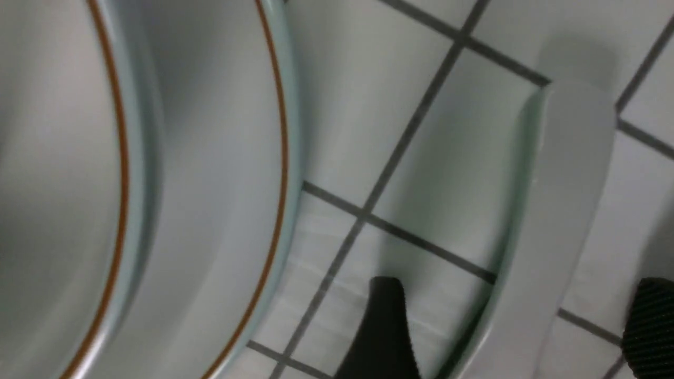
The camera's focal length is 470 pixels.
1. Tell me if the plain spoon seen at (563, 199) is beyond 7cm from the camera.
Yes
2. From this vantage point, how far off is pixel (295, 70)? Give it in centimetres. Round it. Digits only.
10
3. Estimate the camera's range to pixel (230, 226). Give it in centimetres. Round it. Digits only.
11
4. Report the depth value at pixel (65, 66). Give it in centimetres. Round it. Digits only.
10
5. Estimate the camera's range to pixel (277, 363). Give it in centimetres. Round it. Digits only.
12
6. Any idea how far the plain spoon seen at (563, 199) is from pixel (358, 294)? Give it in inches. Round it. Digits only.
2
